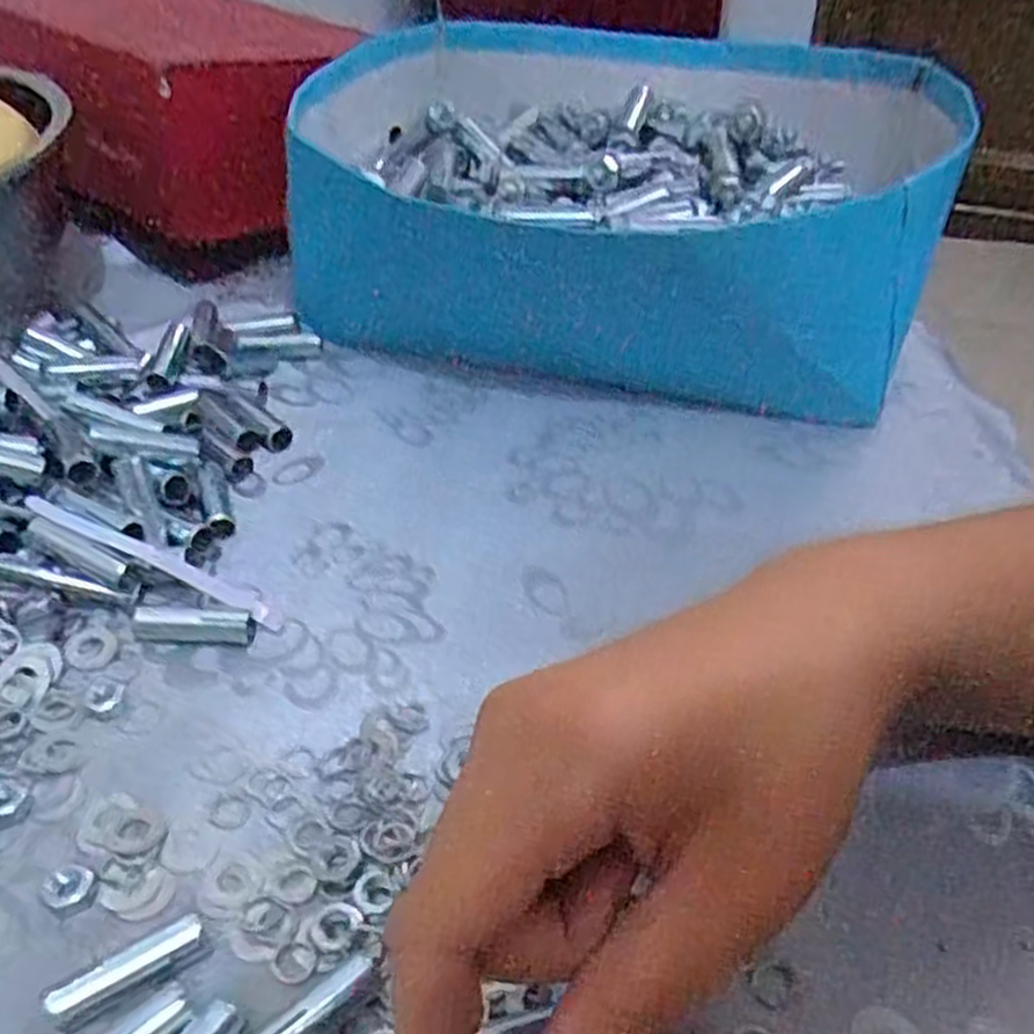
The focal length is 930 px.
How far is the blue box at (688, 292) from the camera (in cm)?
47.3
